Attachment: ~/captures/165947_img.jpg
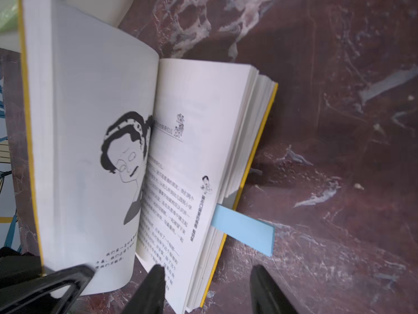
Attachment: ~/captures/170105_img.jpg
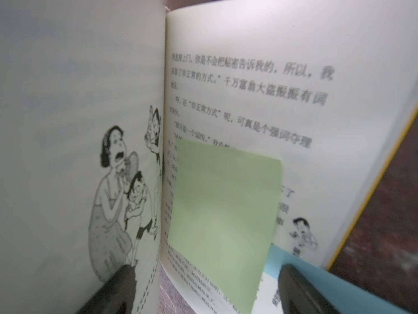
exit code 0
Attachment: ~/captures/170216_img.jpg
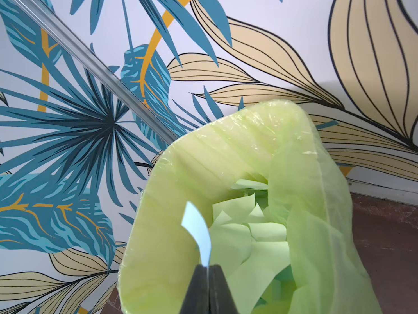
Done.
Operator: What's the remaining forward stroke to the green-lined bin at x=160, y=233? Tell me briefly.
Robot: The green-lined bin at x=160, y=233: 12.4 centimeters.
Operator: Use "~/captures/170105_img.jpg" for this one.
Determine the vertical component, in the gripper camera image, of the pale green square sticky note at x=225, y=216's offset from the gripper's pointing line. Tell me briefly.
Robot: Move 1.3 centimeters up.
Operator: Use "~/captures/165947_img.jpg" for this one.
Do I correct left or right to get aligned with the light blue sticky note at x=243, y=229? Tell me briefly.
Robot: Hmm, right.
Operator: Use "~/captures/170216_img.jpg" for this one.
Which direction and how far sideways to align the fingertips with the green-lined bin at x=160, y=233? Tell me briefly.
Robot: For the green-lined bin at x=160, y=233: 6.3 centimeters left.
